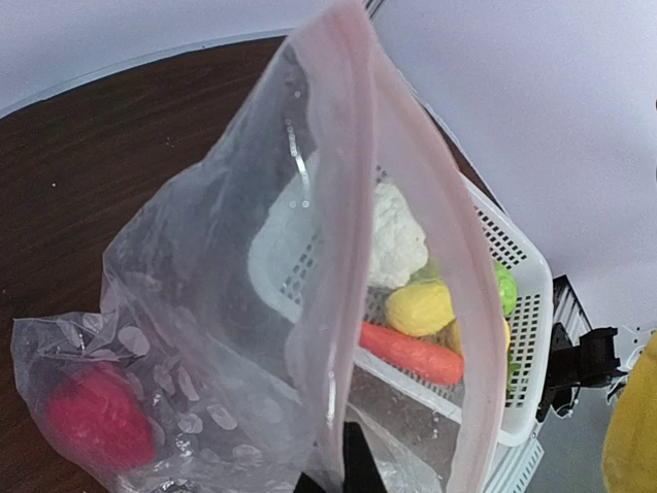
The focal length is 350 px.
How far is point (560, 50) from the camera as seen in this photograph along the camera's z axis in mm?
430

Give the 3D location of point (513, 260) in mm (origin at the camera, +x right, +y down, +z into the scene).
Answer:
(258, 18, 439)

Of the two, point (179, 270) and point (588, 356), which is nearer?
point (179, 270)

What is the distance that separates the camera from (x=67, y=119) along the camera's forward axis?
31.8 cm

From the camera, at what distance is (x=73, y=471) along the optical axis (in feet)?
0.666

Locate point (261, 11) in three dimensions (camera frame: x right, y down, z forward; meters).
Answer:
(-0.114, -0.392, 0.484)

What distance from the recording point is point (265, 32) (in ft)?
1.710

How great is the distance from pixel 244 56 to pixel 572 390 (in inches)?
32.19

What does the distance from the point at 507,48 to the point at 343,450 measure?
2.164ft

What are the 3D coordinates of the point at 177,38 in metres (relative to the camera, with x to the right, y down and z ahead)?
(-0.226, -0.312, 0.424)

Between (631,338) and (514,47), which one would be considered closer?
(631,338)

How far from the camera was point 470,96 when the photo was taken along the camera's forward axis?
58.6 cm

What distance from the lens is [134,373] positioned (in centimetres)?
25.7

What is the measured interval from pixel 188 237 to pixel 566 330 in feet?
2.218

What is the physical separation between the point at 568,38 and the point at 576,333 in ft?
1.856

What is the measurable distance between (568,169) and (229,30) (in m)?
0.633

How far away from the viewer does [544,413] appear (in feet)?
1.469

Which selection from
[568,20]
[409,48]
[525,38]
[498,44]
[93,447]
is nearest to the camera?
[93,447]

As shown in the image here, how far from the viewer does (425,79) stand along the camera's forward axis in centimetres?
63.2

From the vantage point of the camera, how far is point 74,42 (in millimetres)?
304

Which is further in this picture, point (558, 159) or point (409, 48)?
point (409, 48)

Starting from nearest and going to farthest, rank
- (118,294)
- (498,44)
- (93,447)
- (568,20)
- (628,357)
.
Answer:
(93,447) < (118,294) < (628,357) < (568,20) < (498,44)
